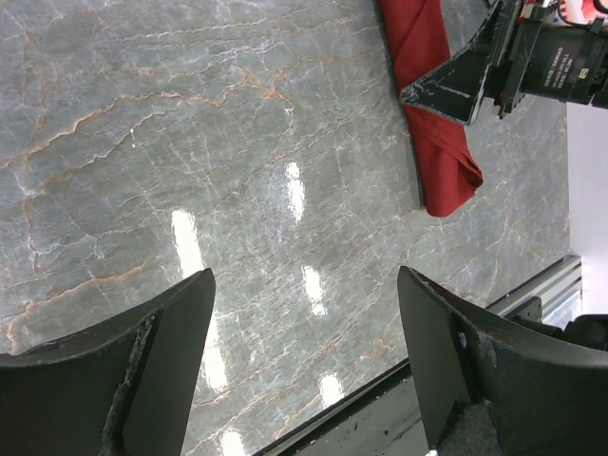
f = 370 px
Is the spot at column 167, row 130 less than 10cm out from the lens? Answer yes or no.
no
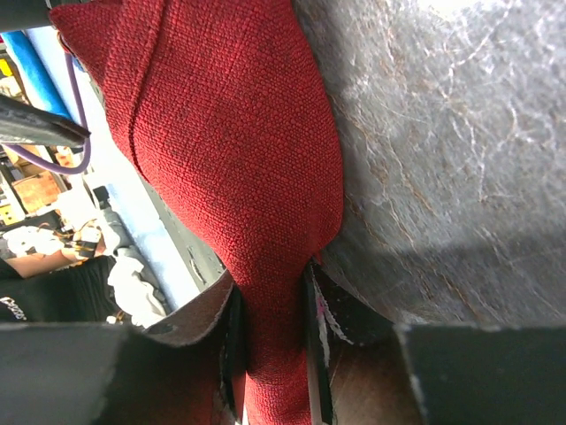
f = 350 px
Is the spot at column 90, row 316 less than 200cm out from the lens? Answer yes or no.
yes
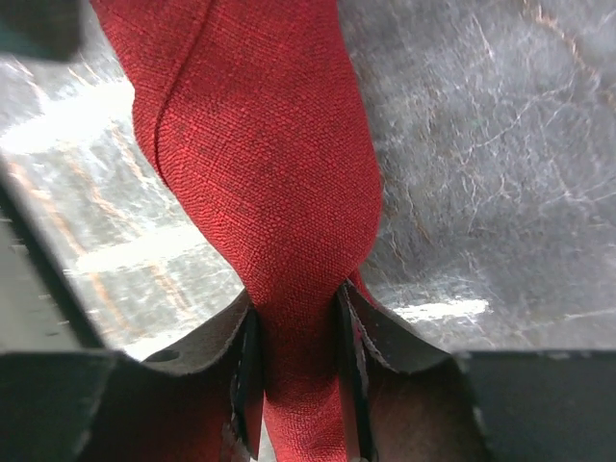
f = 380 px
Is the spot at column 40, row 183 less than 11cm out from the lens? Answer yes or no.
no
